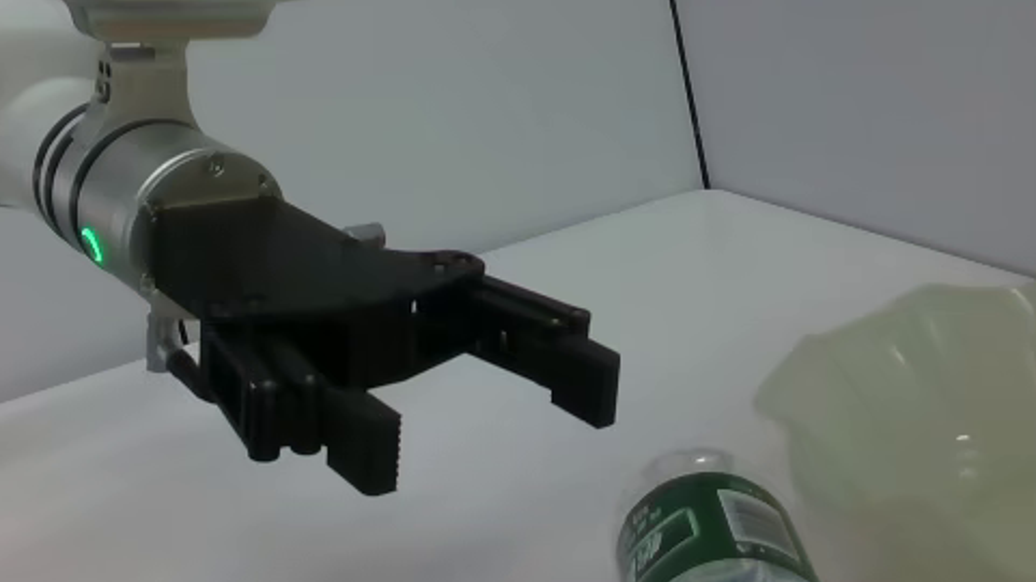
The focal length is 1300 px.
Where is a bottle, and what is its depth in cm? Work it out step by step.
Position in the image: (707, 546)
Edge pixels: (617, 537), (798, 537)
Size in the image = 798 − 617 = 181 px
Actual size ≈ 5.8 cm
Distance = focal length × actual size / size in the image = 1300 × 5.8 / 181 = 41.7 cm
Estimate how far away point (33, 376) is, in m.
0.853
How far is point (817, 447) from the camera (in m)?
0.479
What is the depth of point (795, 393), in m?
0.495
